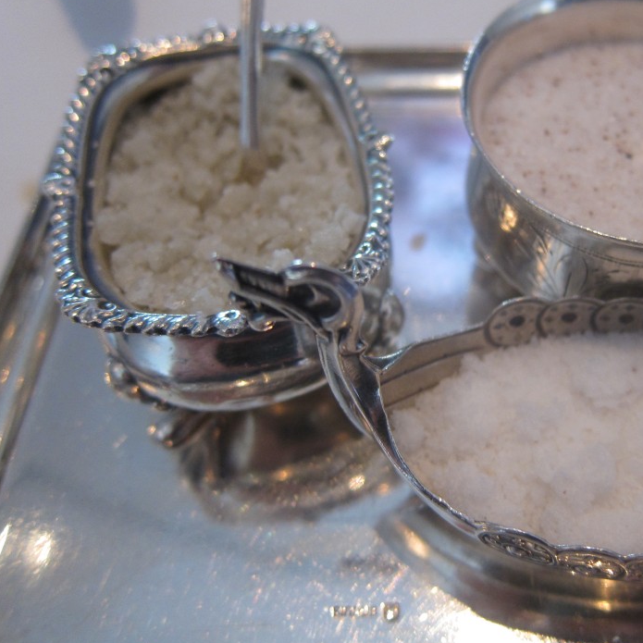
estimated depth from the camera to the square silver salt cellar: 15.8cm.
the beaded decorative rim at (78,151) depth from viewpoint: 17.7cm.
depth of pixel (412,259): 20.1cm.
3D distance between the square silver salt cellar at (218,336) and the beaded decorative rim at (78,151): 4.3cm.
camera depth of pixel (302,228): 17.4cm.
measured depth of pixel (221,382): 16.5cm.
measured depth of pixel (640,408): 16.8cm.
